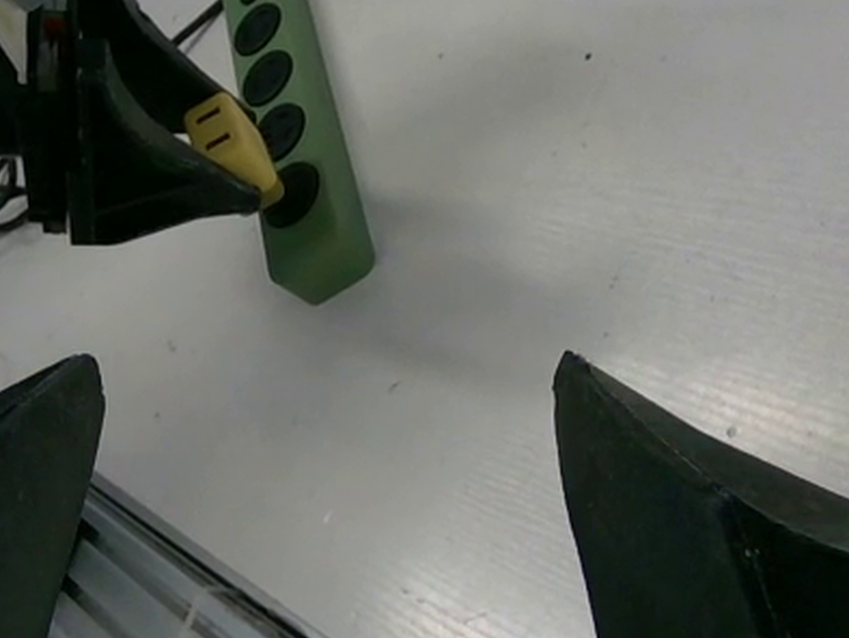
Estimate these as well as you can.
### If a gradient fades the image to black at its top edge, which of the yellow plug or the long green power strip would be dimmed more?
the yellow plug

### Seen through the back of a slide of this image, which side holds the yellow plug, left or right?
right

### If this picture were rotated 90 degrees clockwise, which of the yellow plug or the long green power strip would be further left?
the long green power strip

